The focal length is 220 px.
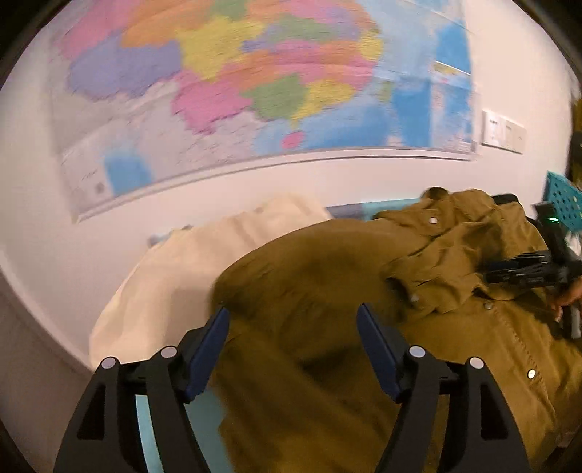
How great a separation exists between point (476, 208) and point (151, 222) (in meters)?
0.573

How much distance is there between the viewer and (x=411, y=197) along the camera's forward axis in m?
0.415

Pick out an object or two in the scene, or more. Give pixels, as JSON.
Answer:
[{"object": "olive-brown jacket", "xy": [327, 291]}, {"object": "white wall", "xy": [327, 178]}, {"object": "map", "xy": [254, 84]}, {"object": "cream-coloured garment", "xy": [188, 262]}]

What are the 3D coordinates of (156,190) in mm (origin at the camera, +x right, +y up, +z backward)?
(-205, 87, -288)

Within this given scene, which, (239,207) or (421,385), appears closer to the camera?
(421,385)

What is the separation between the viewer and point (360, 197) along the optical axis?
1.326ft

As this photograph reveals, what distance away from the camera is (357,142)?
362 mm

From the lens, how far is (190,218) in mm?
335

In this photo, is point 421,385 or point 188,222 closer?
point 421,385

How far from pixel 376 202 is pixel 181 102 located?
37.4 cm

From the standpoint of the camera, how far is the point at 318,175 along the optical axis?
1.187 feet

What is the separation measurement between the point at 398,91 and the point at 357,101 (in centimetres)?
9.4

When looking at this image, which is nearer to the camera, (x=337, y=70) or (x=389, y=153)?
(x=337, y=70)

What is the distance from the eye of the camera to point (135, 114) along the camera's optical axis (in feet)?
0.670

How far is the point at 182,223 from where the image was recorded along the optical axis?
335 millimetres

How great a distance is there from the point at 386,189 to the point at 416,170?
0.274 ft

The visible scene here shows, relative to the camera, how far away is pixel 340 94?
11.90 inches

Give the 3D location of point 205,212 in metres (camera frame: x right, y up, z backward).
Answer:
(-0.138, 0.056, -0.338)
